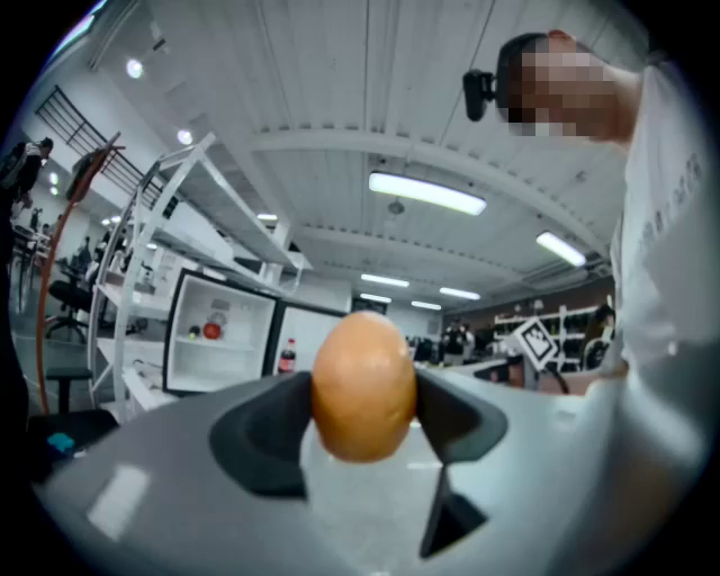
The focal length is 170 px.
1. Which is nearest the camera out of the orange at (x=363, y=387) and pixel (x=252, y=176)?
the orange at (x=363, y=387)
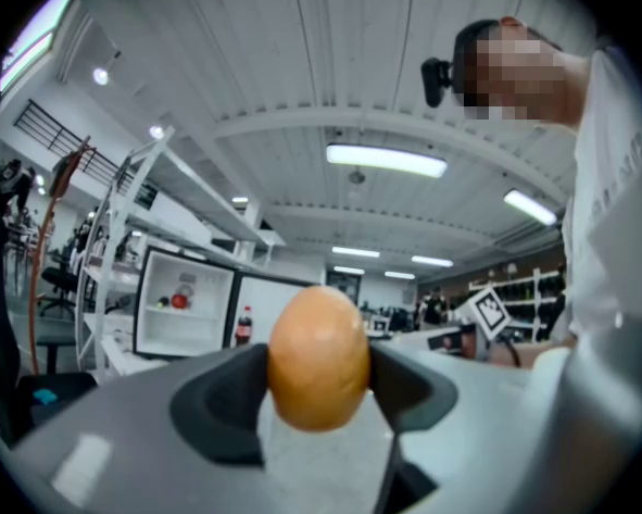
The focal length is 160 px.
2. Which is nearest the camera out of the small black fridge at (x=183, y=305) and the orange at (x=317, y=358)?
the orange
